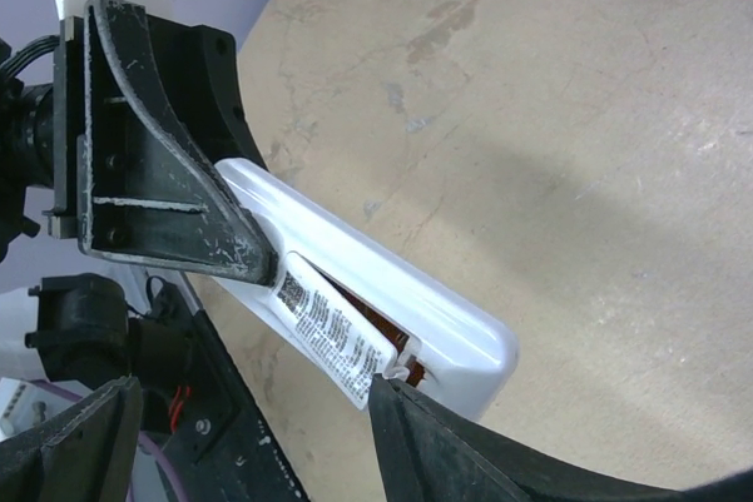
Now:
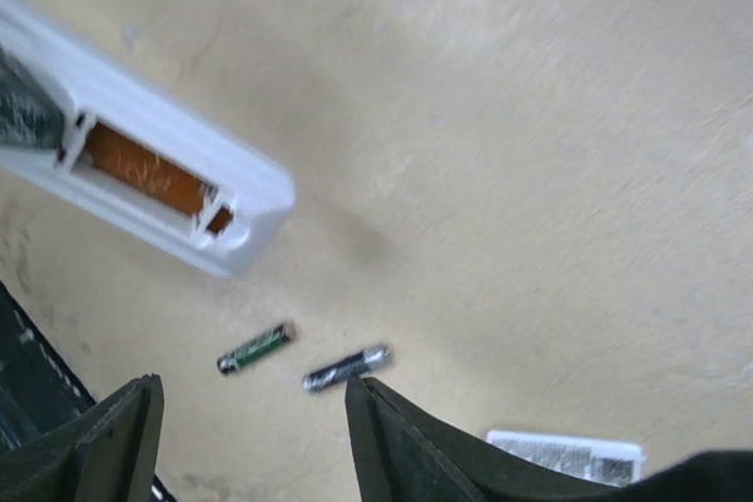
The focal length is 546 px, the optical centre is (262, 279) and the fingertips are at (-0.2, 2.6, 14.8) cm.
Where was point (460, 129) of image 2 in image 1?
[665, 286]
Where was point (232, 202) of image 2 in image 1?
[419, 350]
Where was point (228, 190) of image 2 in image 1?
[416, 339]
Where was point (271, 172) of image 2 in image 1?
[471, 321]
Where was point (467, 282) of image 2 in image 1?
[678, 435]
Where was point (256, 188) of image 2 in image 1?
[450, 338]
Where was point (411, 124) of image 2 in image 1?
[613, 280]
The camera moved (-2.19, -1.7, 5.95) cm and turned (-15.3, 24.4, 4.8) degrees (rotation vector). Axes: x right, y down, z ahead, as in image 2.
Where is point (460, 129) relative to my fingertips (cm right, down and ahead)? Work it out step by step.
In image 1: (665, 286)
Lens distortion: small
Corrected for the turn = (665, 286) rotated by (15.3, -24.4, -4.8) degrees = (379, 127)
Parallax in x = 379 - 460 = -81 px
Pixels from centre = 379 - 262 = 117 px
Depth = (focal length × move right - pixels from centre × move ahead) / parallax = (546 × (-2.19) - 117 × 5.95) / (-81) = (-1195.74 - 696.15) / (-81) = -1891.89 / (-81) = 23.4 cm
Right of the camera = (x - centre x) × depth / focal length = (460 - 262) × 23.4 / 546 = 8.5 cm
Down from the camera = (y - centre y) × depth / focal length = (129 - 279) × 23.4 / 546 = -6.4 cm
From the fingertips = (right, down, depth) - fingertips = (8.5, -6.4, 23.4) - (-0.2, 2.6, 14.8) = (8.7, -9.0, 8.6) cm
Between the fingers? no
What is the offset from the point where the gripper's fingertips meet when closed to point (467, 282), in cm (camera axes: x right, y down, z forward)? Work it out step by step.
In image 1: (678, 435)
Lens distortion: small
Corrected for the turn = (678, 435) rotated by (15.3, -24.4, -4.8) degrees = (384, 250)
Parallax in x = 384 - 467 = -83 px
Pixels from centre = 384 - 262 = 122 px
Depth = (focal length × move right - pixels from centre × move ahead) / parallax = (546 × (-2.19) - 122 × 5.95) / (-83) = (-1195.74 - 725.9) / (-83) = -1921.64 / (-83) = 23.2 cm
Right of the camera = (x - centre x) × depth / focal length = (467 - 262) × 23.2 / 546 = 8.7 cm
Down from the camera = (y - centre y) × depth / focal length = (282 - 279) × 23.2 / 546 = 0.1 cm
From the fingertips = (right, down, depth) - fingertips = (8.7, 0.1, 23.2) - (-0.2, 2.6, 14.8) = (8.9, -2.5, 8.4) cm
Between the fingers? no
